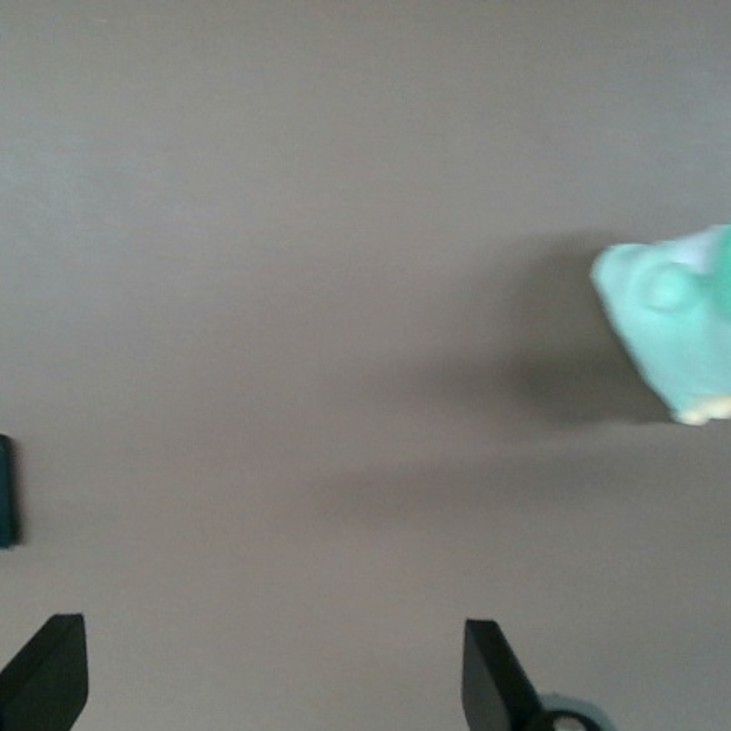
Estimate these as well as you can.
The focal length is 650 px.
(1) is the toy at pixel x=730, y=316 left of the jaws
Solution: no
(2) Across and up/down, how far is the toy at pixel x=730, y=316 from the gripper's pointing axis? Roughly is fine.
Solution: 21 centimetres right / 8 centimetres up
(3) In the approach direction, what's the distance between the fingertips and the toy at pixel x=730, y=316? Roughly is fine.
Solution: approx. 16 centimetres
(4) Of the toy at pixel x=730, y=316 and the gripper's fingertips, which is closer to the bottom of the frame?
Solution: the gripper's fingertips
